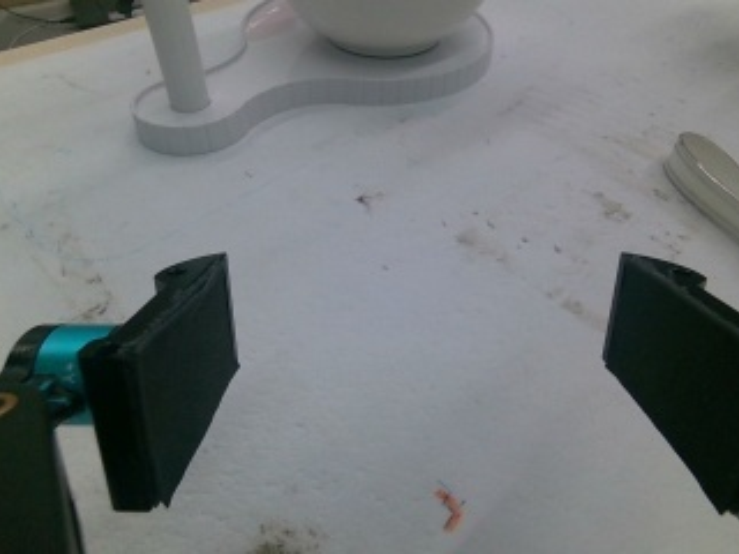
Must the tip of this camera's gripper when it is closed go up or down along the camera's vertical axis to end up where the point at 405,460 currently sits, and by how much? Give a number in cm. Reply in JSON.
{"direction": "down", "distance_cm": 4.8}

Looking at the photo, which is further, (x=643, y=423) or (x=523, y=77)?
(x=523, y=77)

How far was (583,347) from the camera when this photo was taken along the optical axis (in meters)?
0.180

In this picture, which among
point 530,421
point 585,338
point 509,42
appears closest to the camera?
point 530,421

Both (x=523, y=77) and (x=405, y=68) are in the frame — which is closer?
(x=405, y=68)

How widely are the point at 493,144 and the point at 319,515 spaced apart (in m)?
0.207

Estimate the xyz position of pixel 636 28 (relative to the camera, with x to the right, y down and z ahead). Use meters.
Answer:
(0.215, -0.200, 0.398)

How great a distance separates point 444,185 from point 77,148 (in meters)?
0.187

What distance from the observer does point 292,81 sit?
0.928 ft

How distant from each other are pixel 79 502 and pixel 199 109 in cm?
19.1

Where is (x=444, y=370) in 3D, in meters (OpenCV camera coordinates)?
(0.026, 0.032, 0.172)

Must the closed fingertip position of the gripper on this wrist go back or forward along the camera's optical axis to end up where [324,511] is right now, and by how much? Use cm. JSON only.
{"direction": "forward", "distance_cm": 2.6}

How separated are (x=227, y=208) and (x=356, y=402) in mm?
113

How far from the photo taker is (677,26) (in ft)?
1.337

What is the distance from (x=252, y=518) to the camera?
5.44 inches

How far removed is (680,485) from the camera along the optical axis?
147 mm

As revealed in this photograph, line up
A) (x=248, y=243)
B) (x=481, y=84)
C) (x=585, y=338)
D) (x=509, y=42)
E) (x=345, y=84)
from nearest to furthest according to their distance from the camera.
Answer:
(x=585, y=338)
(x=248, y=243)
(x=345, y=84)
(x=481, y=84)
(x=509, y=42)

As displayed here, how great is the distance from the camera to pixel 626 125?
0.947 feet

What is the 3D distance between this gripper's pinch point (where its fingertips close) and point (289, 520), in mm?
72

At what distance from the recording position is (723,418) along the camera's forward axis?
0.074 m

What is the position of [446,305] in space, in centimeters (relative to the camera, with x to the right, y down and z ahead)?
(3.0, 1.1, 19.2)

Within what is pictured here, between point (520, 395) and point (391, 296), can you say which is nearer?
point (520, 395)

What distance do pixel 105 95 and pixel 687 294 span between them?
31.6cm

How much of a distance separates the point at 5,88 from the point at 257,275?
0.225 m

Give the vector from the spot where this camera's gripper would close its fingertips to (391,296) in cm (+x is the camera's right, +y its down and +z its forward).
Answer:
(-0.3, 0.0, 8.1)

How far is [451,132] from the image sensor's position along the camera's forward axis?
0.277 meters

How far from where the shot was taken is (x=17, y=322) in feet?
0.596
